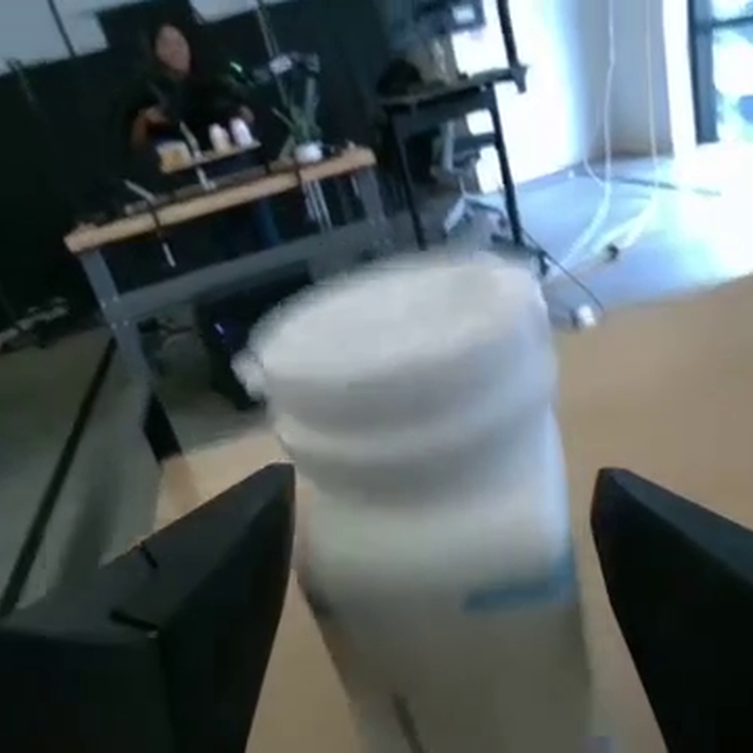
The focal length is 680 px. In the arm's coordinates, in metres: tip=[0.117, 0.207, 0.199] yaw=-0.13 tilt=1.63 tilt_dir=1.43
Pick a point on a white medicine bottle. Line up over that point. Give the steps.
White medicine bottle: at (423, 482)
Where the gripper would land: (448, 501)
Error right in the picture ≈ -0.002 m
Error up in the picture ≈ -0.020 m, after correcting for the viewing angle (in raw pixels, the point is above the landing spot)
Picture right, in the arm's axes = (cos(yaw), sin(yaw)) = (cos(-0.13), sin(-0.13)) = (0.992, -0.130)
Picture up, in the arm's axes = (-sin(yaw), cos(yaw)) = (0.130, 0.992)
Move = error right × picture right + error up × picture up = -0.002 × (0.992, -0.130) + (-0.020) × (0.130, 0.992) = (-0.005, -0.020) m
Target = tip + move = (0.117, 0.207) + (-0.005, -0.020) = (0.112, 0.187) m
Distance to move = √((-0.005)² + (-0.020)²) = 0.021 m
Lined up before moving (within 0.02 m)? 0.021 ≥ 0.02, so no
